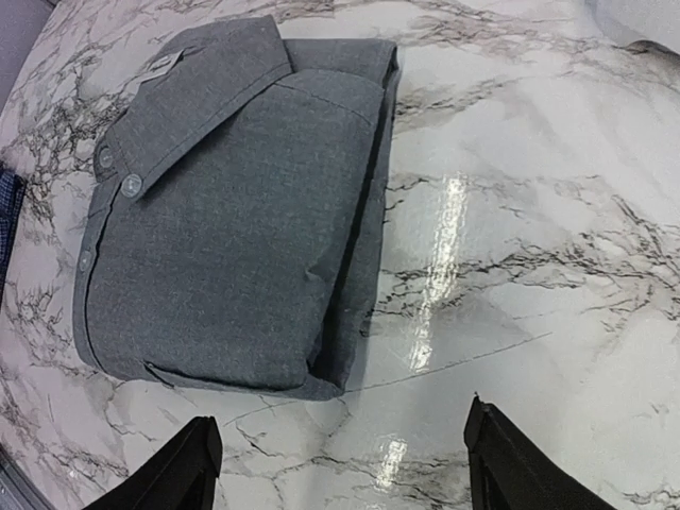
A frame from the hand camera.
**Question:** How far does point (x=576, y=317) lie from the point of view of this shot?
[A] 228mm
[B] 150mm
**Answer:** B

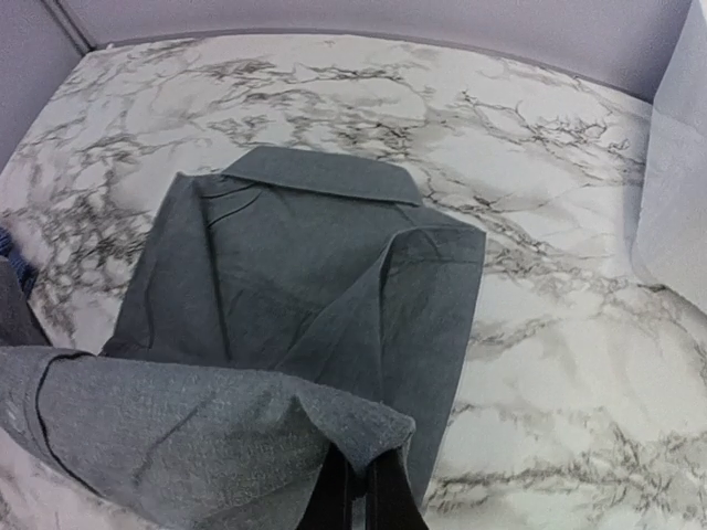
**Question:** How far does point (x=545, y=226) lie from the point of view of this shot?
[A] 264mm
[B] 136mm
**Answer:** A

